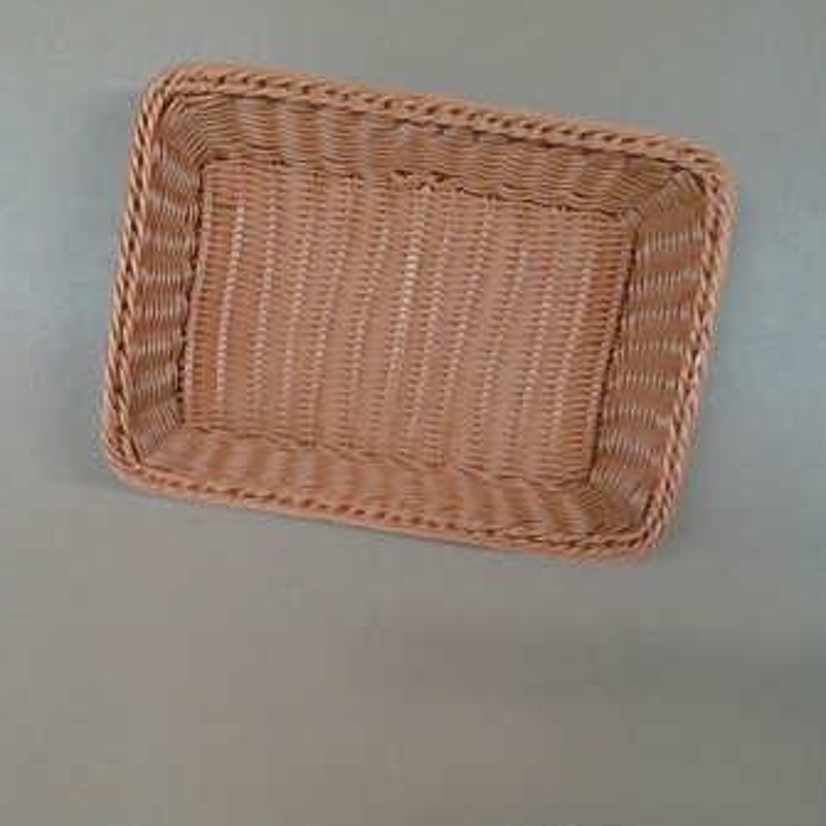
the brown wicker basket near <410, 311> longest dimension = 0.342 m
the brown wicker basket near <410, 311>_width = 0.243 m
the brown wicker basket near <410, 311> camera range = 0.608 m
